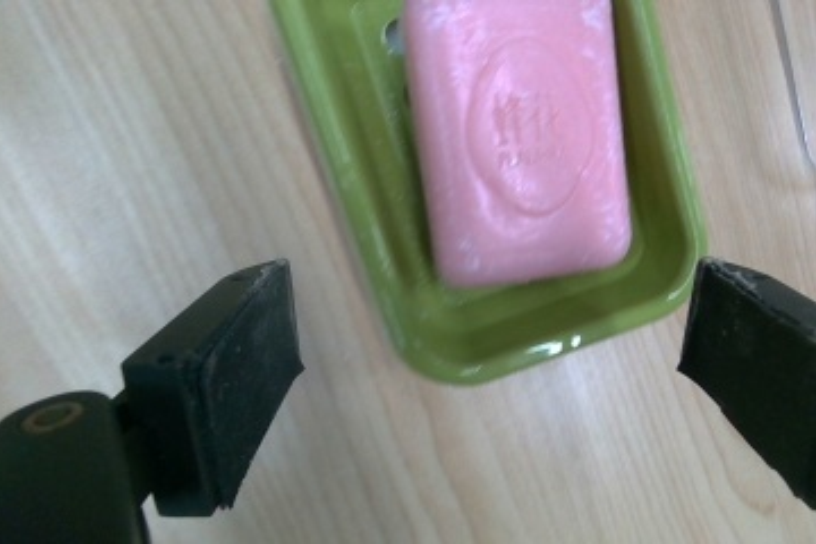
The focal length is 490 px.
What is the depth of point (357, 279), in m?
0.158
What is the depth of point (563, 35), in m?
0.115
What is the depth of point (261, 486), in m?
0.163
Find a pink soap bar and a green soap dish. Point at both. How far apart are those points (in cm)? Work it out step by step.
Pink soap bar: pixel (513, 80), depth ≈ 11.5 cm
Green soap dish: pixel (472, 334), depth ≈ 13.6 cm
Offset in the image plane ≈ 6.3 cm
Depth offset = 13.6 − 11.5 = 2.1 cm
Straight-line distance = √(offset in the image plane² + depth offset²) = √(6.3² + 2.1²) = 6.6 cm
